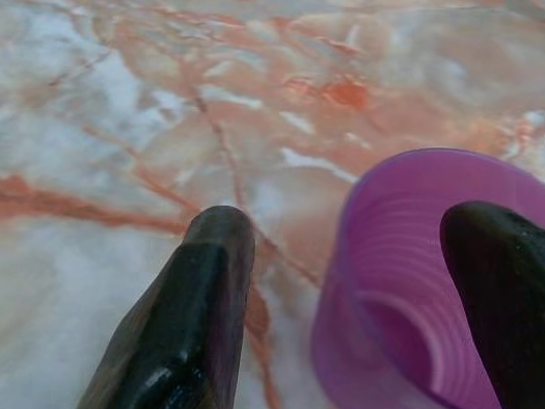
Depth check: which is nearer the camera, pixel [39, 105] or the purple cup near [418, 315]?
The purple cup near [418, 315]
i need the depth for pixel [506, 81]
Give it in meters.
0.304 m
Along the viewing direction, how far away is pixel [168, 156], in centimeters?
21.9 cm
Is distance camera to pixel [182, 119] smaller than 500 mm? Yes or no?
Yes
